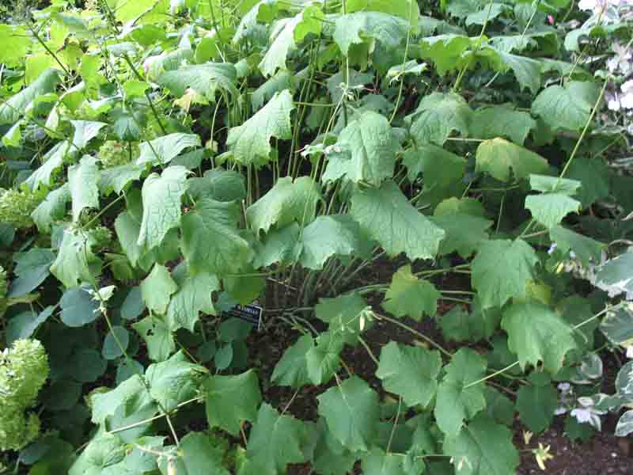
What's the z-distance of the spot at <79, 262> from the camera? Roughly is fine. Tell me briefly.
Close to 1.6 m.
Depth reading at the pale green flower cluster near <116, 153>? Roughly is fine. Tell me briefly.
It's about 1.8 m away.
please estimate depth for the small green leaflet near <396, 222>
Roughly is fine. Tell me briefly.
It's about 1.5 m away.
